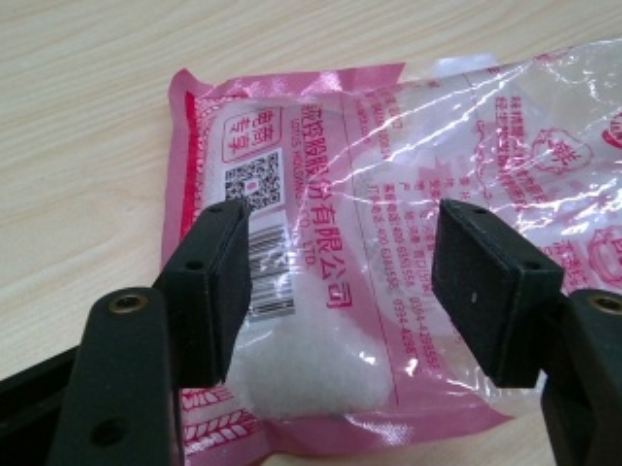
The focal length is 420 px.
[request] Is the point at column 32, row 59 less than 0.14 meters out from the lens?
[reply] No
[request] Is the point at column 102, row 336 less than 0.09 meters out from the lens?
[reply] Yes
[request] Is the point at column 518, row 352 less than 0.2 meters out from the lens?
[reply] Yes
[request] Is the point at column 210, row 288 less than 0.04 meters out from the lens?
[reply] No
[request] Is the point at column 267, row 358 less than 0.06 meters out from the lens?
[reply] No
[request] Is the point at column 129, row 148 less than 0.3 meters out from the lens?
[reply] Yes
